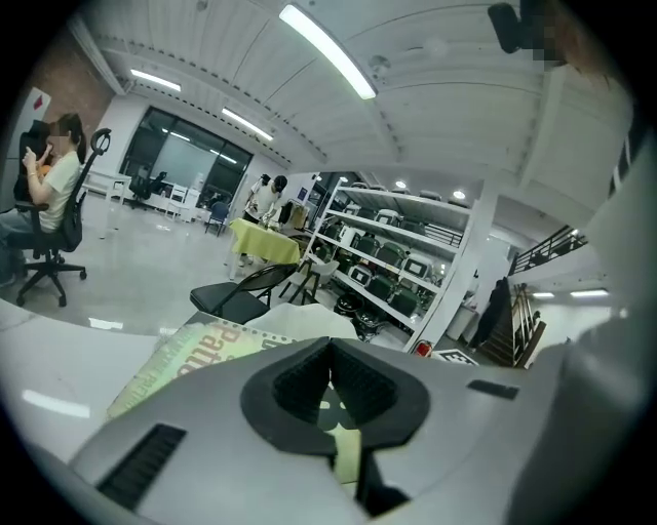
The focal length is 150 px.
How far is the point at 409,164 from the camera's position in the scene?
2.168 m

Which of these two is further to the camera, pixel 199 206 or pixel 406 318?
pixel 199 206

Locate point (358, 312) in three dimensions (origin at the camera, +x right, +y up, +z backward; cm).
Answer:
(39.7, -63.7, -195.3)

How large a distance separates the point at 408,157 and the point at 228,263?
137.89 inches

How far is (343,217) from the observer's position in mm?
2378

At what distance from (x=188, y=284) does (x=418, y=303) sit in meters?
2.529

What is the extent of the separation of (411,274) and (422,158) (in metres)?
1.993

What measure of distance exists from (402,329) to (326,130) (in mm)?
3731

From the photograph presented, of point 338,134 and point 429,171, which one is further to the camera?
point 338,134

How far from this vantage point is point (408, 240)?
1.939 metres

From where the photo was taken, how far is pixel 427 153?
191.2 centimetres

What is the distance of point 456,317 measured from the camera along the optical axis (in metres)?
2.682

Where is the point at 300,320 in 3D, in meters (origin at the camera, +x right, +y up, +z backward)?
(-0.183, -0.375, -0.976)

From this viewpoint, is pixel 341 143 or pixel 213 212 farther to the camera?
pixel 213 212

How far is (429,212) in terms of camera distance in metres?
1.726

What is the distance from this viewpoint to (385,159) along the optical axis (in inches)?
96.87

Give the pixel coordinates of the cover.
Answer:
[195,354]

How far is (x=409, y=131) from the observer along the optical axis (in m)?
1.698
